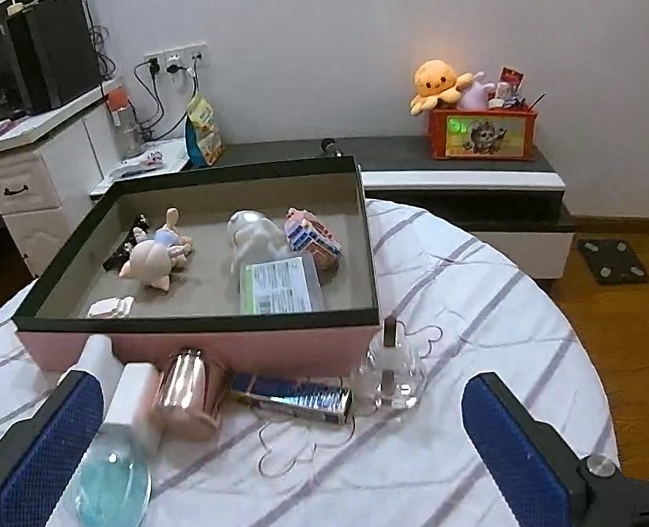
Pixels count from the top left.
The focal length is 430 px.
How far away does the surface at (48, 148) sit from the point where this was shot? Round it. Use a full sentence.
Answer:
The camera's distance to the surface at (48, 148) comes out to 41 inches.
What distance is the round desk at (358, 509) from the camera at? Round it. Use a full sentence.
Answer:
The range from the camera to the round desk at (358, 509) is 8 inches.
Of the two, the surface at (98, 130) and the surface at (3, 180), which is closest to the camera? Use a full sentence.
Answer:
Comparing the surface at (98, 130) with the surface at (3, 180), the nearer to the camera is the surface at (3, 180).
The surface at (153, 484) or the surface at (355, 144), farther from camera? Use a full sentence.
Answer:
Between the surface at (153, 484) and the surface at (355, 144), the object deeper in the scene is the surface at (355, 144).
